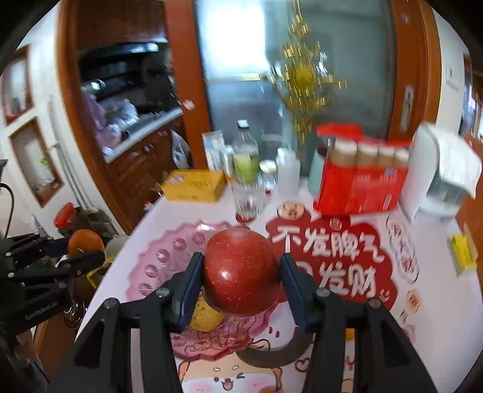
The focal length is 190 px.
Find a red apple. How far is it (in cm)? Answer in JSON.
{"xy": [242, 280], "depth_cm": 9.2}
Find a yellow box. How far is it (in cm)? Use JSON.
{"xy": [188, 184], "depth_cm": 53.5}
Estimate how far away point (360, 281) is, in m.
0.31
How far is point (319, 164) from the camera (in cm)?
45.6
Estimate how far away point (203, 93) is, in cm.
49.0
